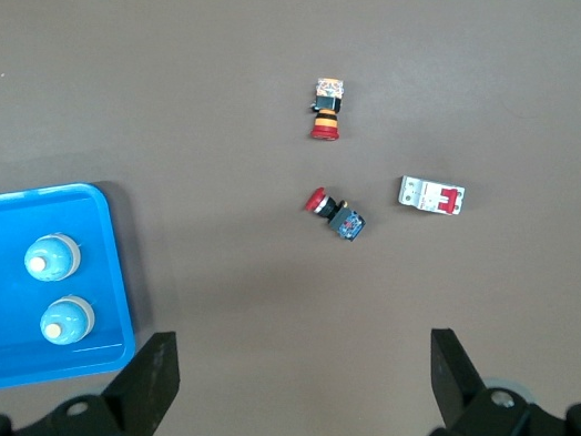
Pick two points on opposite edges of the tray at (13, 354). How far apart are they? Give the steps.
Real size: about 25.8 cm
Opposite edges: (28, 191), (57, 378)
Size in pixels = sqrt((57 - 28)^2 + (378 - 191)^2) = 189 px
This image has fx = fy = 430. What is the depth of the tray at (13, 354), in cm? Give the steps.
Distance = focal length * real size / size in pixels = 430 * 25.8 / 189 = 58.7 cm
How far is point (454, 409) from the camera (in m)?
0.120
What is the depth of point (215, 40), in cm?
57.6
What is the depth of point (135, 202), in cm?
59.5
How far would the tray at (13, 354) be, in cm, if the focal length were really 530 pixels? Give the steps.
Distance = focal length * real size / size in pixels = 530 * 25.8 / 189 = 72.3 cm
